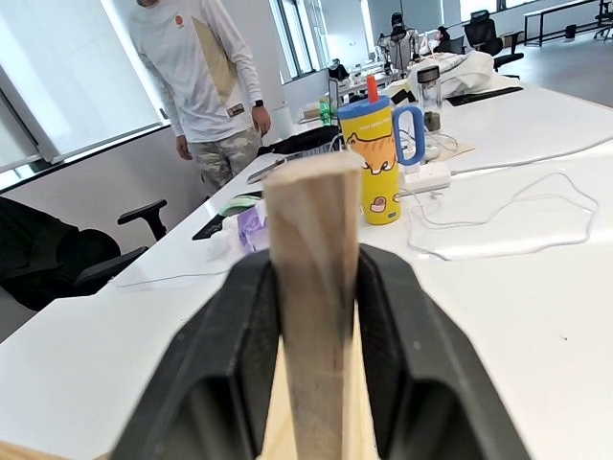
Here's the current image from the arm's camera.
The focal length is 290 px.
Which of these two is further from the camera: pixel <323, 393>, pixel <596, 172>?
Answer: Pixel <596, 172>
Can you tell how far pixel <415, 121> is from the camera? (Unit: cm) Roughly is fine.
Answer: Around 46 cm
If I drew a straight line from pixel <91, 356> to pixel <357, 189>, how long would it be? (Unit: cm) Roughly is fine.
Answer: Around 49 cm
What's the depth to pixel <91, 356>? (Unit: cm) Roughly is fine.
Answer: Around 41 cm
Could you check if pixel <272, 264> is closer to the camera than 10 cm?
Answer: Yes
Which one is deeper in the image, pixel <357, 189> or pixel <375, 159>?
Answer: Pixel <375, 159>
